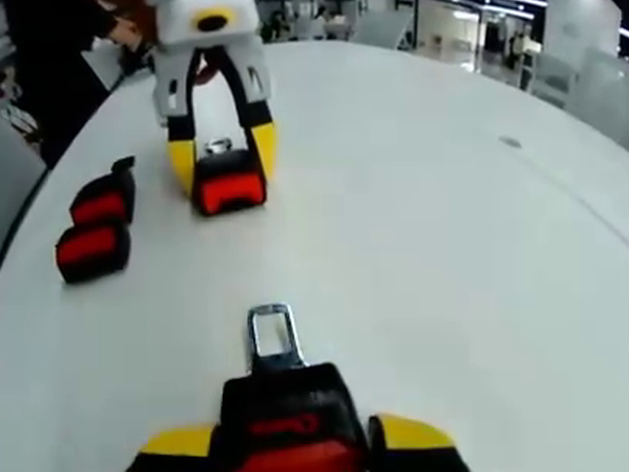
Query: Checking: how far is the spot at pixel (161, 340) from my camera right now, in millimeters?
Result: roughly 149 millimeters
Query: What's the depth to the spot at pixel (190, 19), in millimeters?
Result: roughly 177 millimeters
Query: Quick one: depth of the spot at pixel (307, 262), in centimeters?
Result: roughly 19.6 centimeters
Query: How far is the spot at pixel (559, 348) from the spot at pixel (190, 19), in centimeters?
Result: roughly 30.8 centimeters
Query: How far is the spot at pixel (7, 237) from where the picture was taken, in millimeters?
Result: roughly 236 millimeters
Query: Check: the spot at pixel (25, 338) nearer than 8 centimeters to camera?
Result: no
